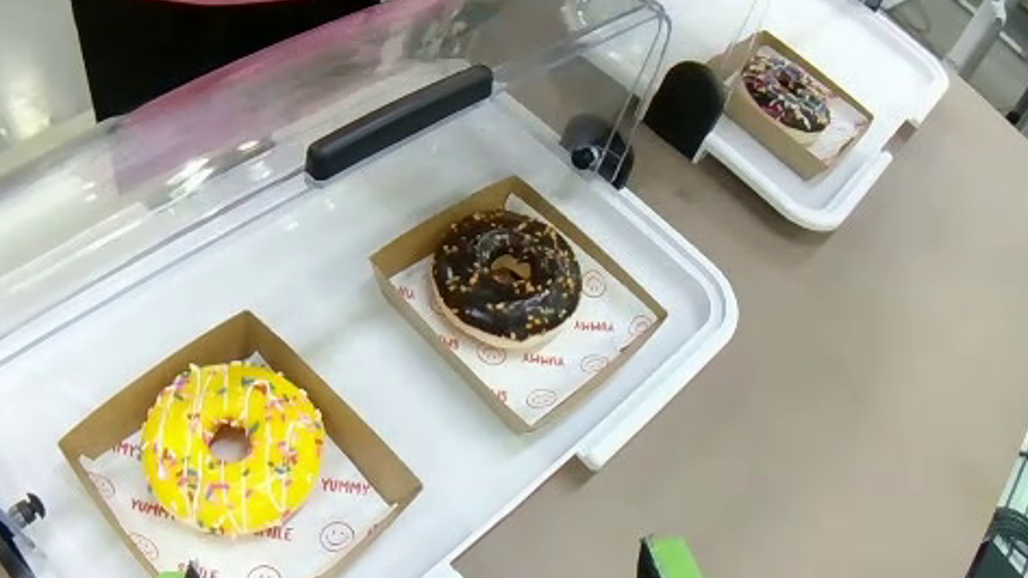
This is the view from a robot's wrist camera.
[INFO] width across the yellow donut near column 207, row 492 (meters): 0.093
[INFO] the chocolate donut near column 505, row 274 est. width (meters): 0.091
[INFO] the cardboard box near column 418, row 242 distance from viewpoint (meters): 0.486
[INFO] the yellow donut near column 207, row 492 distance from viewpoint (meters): 0.377
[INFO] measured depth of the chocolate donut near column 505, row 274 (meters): 0.477
